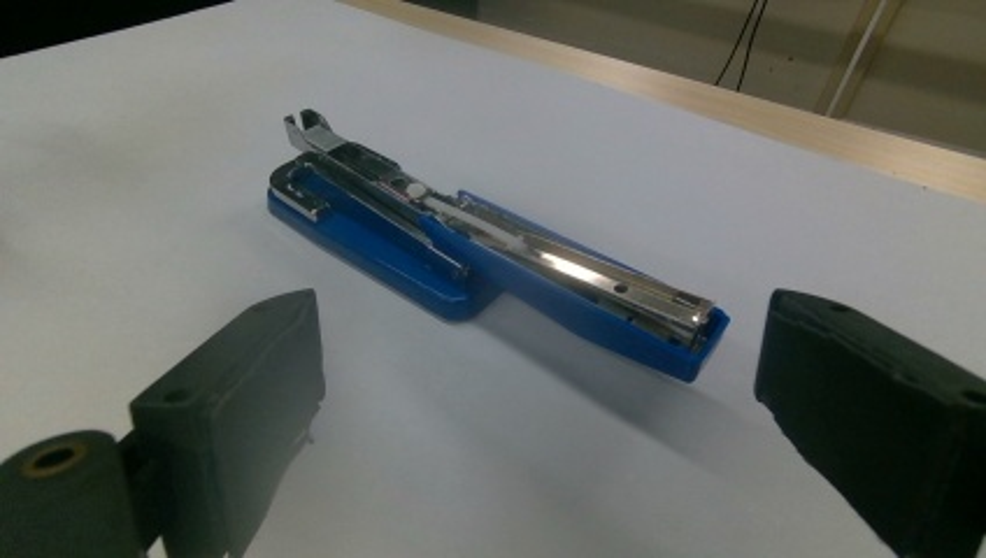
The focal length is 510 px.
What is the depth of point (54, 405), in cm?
17.4
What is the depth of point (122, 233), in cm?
24.1
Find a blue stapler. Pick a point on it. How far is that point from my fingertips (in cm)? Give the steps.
Where the fingertips would meet: pixel (532, 307), depth ≈ 11.2 cm
Blue stapler: pixel (447, 247), depth ≈ 19.6 cm
Forward = object depth - fingertip depth = 19.6 - 11.2 = 8.4 cm
Right of the fingertips ≈ -2.6 cm
Down from the fingertips ≈ -1.8 cm
Distance = √(forward² + right² + down²) = √(8.4² + (-2.6)² + (-1.8)²) = 9.0 cm
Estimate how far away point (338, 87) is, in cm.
35.8
